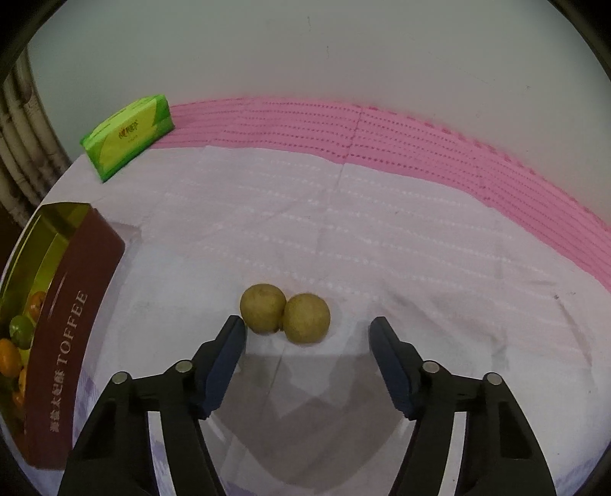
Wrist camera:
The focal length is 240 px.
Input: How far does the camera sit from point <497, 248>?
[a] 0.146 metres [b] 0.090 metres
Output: [a]
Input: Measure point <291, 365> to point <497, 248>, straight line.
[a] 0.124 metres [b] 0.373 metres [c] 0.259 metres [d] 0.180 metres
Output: [d]
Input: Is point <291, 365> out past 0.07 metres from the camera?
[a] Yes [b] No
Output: [a]
